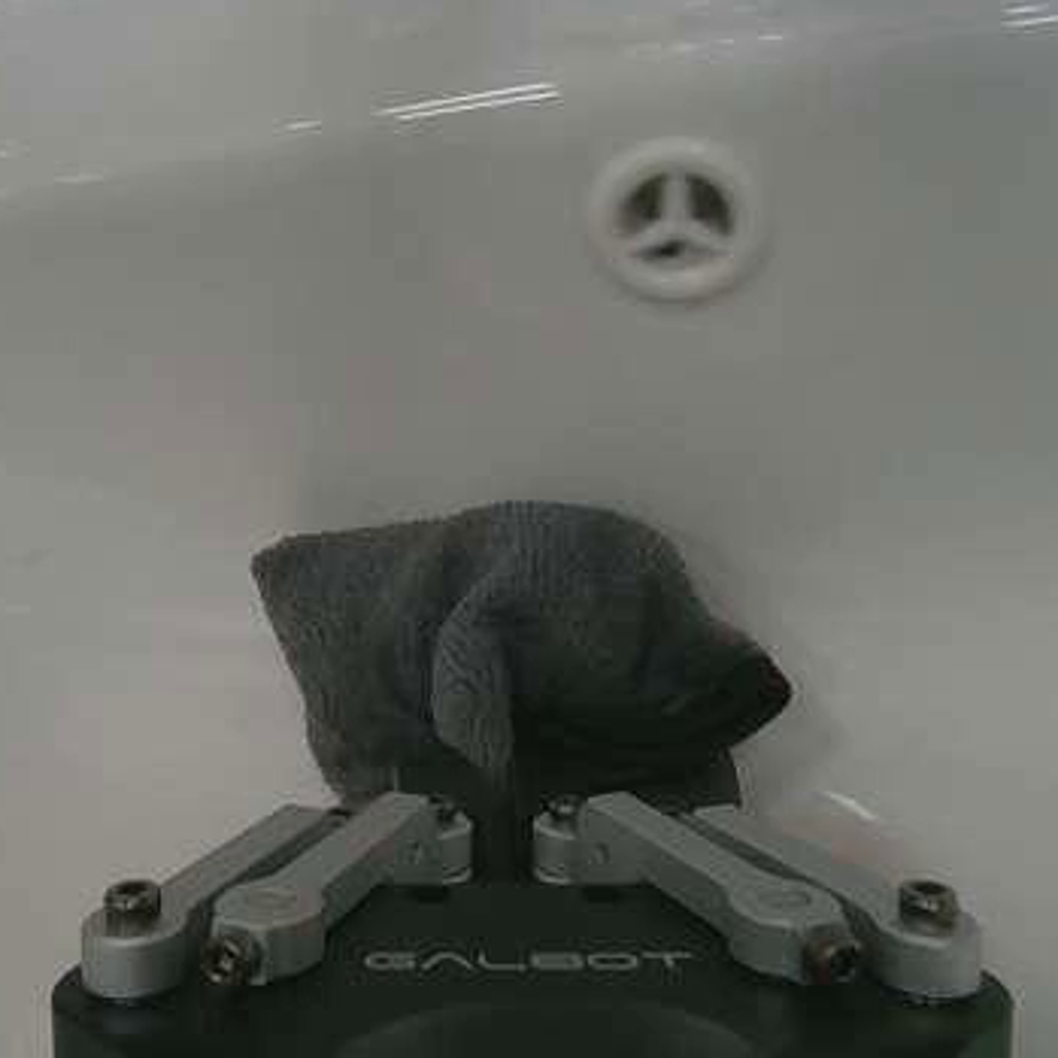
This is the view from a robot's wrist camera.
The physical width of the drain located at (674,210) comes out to 0.027 meters.
